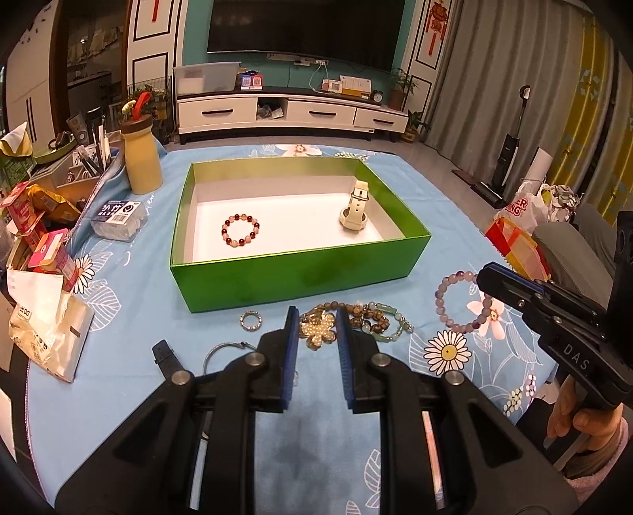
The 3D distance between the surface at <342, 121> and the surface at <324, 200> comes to 178 centimetres.
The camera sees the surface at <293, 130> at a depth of 183 centimetres.
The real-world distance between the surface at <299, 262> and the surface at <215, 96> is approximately 173 centimetres.
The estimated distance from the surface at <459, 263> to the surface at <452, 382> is 35 centimetres.
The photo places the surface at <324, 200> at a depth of 41 centimetres.
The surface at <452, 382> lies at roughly 6 centimetres from the camera.
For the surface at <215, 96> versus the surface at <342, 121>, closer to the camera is the surface at <215, 96>.
